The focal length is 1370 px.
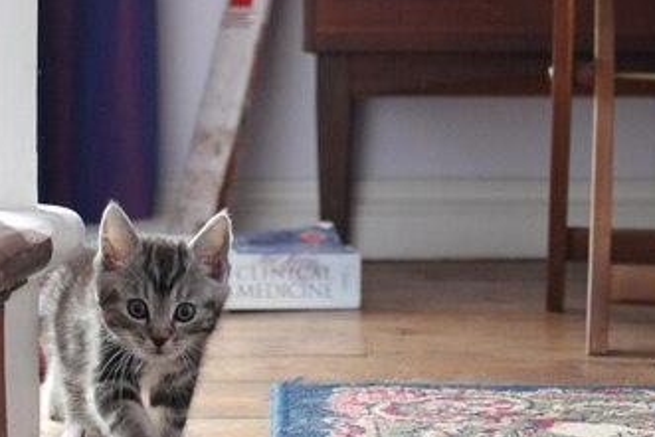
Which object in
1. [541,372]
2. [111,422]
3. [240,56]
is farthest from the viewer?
[240,56]

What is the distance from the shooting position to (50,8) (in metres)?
2.64

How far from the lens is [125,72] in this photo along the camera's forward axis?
2725mm

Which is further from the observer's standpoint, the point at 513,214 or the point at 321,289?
the point at 513,214

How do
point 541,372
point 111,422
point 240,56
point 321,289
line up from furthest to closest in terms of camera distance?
1. point 240,56
2. point 321,289
3. point 541,372
4. point 111,422

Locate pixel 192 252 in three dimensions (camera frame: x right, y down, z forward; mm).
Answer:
(-139, 35, 1413)

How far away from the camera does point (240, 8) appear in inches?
108

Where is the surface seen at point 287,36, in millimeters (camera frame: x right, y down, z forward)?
(-84, -387, 2901)

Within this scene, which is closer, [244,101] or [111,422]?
[111,422]

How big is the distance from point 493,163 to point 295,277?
34.1 inches

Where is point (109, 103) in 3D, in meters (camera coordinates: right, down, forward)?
(-0.43, -0.23, 2.72)

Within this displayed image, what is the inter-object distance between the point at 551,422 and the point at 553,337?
59 centimetres

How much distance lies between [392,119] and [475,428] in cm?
162

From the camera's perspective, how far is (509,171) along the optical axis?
116 inches

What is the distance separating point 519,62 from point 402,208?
21.1 inches

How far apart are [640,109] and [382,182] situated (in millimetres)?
580

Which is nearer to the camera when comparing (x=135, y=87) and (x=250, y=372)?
(x=250, y=372)

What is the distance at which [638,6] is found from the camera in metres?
2.47

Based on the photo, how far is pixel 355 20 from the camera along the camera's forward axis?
247 cm

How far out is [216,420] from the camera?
4.82ft

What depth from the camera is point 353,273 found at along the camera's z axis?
2228 mm

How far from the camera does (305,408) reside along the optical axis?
1.47 metres

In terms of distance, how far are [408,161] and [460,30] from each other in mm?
535
